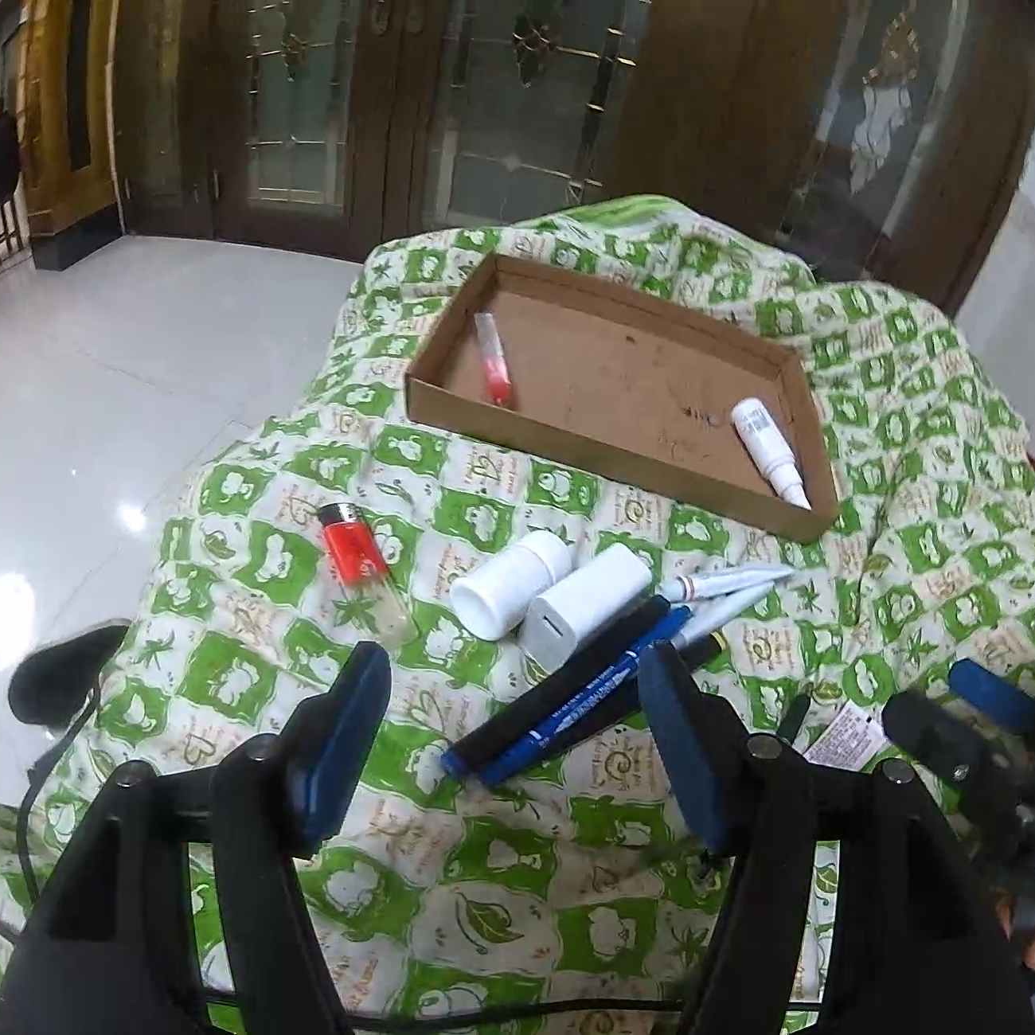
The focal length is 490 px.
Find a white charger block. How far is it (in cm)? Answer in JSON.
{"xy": [586, 606], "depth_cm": 20.9}
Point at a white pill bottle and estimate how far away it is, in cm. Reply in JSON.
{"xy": [510, 586], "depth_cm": 21.6}
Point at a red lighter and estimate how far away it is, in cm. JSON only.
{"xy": [363, 570], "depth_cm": 22.4}
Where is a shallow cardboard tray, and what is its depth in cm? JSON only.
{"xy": [793, 363], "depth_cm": 38.6}
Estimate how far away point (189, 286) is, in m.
1.226
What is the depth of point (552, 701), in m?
0.203
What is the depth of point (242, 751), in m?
0.068
